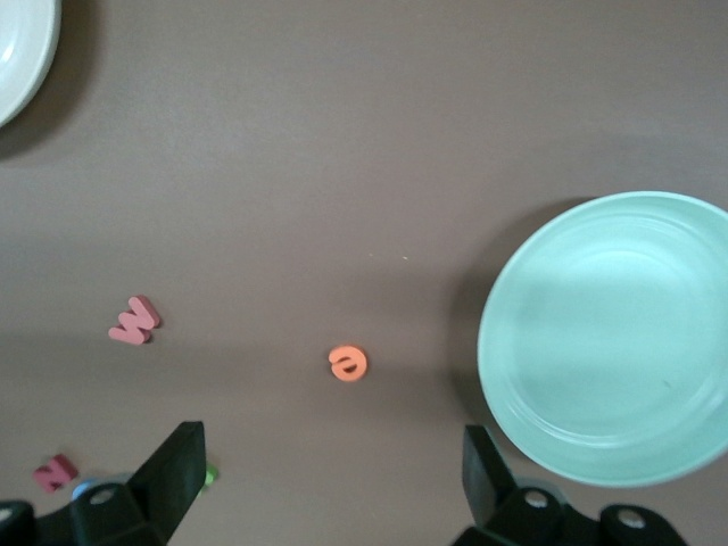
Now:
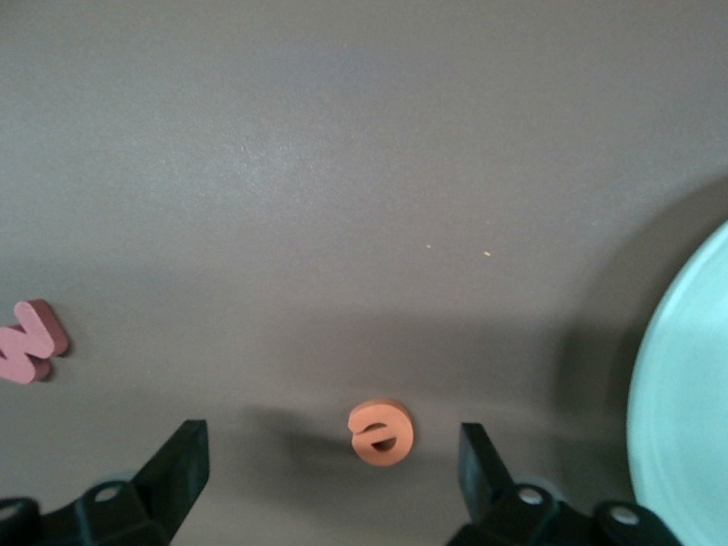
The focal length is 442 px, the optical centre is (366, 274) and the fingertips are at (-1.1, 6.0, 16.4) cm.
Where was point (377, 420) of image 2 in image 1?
[345, 355]
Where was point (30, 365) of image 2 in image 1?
[140, 334]
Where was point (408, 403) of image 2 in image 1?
[364, 344]
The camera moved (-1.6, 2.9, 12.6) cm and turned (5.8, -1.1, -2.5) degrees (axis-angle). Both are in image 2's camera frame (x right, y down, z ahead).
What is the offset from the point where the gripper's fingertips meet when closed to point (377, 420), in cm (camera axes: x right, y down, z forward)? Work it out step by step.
Match in image 1: (345, 355)
Lens distortion: small
Without the rotation = (345, 355) rotated by (-5.8, 1.1, 2.5) degrees = (349, 401)
Disparity in x = 349 - 377 = -28 px
Pixels from centre = 349 - 366 = -17 px
Depth = (focal length * move right - pixels from centre * move ahead) / disparity = (442 * (-1.6) - (-17) * 12.6) / (-28) = (-707.2 - (-214.2)) / (-28) = -493 / (-28) = 17.6 cm
Right of the camera = (x - centre x) * depth / focal length = (377 - 366) * 17.6 / 442 = 0.4 cm
Down from the camera = (y - centre y) * depth / focal length = (420 - 274) * 17.6 / 442 = 5.8 cm
From the fingertips = (right, down, depth) - fingertips = (0.4, 5.8, 17.6) - (-1.1, 6.0, 16.4) = (1.5, -0.2, 1.2) cm
Between the fingers? maybe
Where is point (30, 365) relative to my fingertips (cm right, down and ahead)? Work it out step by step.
Match in image 1: (140, 334)
Lens distortion: small
Without the rotation = (140, 334) rotated by (-5.8, 1.1, 2.5) degrees = (143, 370)
Disparity in x = 143 - 30 = 113 px
Pixels from centre = 143 - 366 = -223 px
Depth = (focal length * move right - pixels from centre * move ahead) / disparity = (442 * (-1.6) - (-223) * 12.6) / 113 = (-707.2 - (-2809.8)) / 113 = 2102.6 / 113 = 18.6 cm
Right of the camera: about -14.4 cm
Down from the camera: about 3.9 cm
From the fingertips = (right, down, depth) - fingertips = (-14.4, 3.9, 18.6) - (-1.1, 6.0, 16.4) = (-13.3, -2.1, 2.2) cm
Between the fingers? no
